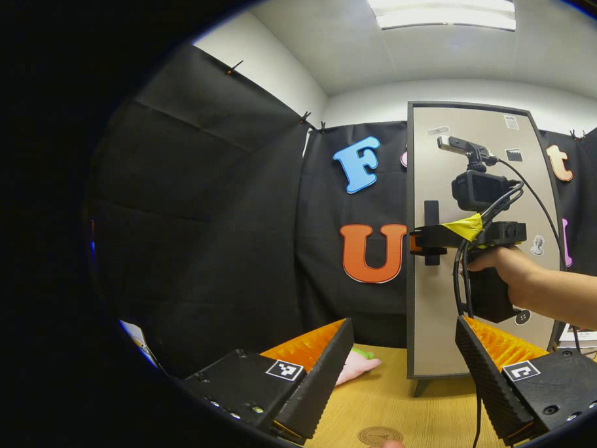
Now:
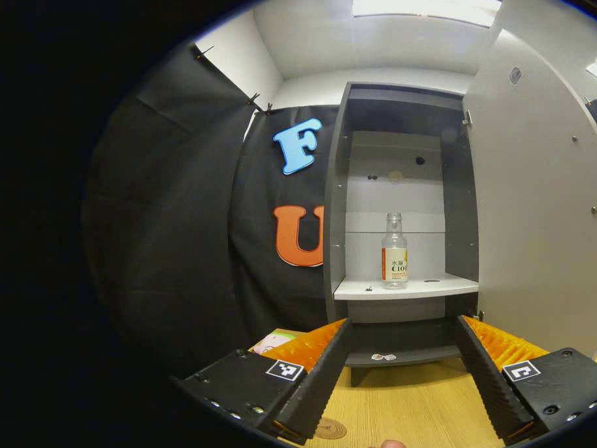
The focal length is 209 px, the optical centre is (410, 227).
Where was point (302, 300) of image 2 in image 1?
[369, 315]
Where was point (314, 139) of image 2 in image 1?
[374, 158]
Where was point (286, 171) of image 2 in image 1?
[349, 190]
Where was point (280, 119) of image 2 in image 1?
[337, 138]
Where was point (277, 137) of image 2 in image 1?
[336, 156]
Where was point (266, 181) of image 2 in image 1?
[330, 200]
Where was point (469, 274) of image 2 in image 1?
hidden
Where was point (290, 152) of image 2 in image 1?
[352, 171]
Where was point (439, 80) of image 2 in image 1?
[484, 90]
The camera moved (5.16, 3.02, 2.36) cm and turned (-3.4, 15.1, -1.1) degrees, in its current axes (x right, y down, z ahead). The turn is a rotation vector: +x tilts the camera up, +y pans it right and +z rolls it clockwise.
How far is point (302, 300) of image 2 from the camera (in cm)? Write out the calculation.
In image 1: (369, 315)
Lens distortion: too large to triangulate
Depth: about 74.2 cm
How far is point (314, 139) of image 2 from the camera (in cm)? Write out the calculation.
In image 1: (374, 158)
Lens distortion: too large to triangulate
Depth: about 87.7 cm
